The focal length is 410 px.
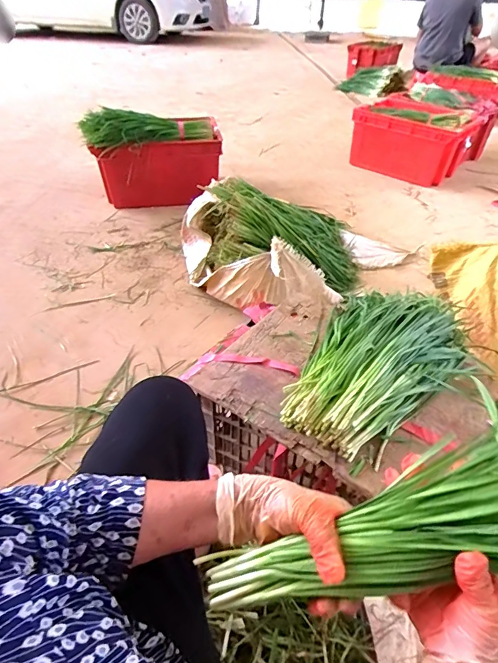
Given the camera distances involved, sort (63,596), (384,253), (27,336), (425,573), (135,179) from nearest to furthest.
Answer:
(63,596)
(425,573)
(27,336)
(384,253)
(135,179)

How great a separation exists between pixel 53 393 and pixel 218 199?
2.864 feet

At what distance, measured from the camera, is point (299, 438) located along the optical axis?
0.696 meters

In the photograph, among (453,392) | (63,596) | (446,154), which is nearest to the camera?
(63,596)

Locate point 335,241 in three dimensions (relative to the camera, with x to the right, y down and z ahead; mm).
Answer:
(368, -387, 1755)

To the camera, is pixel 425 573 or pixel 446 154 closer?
pixel 425 573

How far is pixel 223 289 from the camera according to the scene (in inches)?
56.05

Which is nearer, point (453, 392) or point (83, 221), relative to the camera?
point (453, 392)

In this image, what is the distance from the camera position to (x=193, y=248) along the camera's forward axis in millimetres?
1699

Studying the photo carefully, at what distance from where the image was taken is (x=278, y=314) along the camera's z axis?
98.0cm

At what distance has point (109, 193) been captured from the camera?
2.054 meters

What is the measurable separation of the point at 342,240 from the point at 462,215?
0.729 metres

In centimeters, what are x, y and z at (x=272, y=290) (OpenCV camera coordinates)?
(7.6, -13.3, 131.3)

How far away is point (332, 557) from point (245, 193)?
4.523 ft

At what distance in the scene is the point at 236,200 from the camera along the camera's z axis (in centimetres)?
139.3

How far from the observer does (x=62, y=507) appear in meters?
0.382

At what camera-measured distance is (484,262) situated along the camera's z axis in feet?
3.911

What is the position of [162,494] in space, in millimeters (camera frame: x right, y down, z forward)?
(-88, 166, 417)

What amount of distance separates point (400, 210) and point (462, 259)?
3.164 feet

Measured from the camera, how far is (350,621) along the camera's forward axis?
71.7 cm

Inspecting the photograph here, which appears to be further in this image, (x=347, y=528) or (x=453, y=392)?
(x=453, y=392)

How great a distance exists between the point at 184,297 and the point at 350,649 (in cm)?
115.1

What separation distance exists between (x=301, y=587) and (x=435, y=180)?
240.8cm
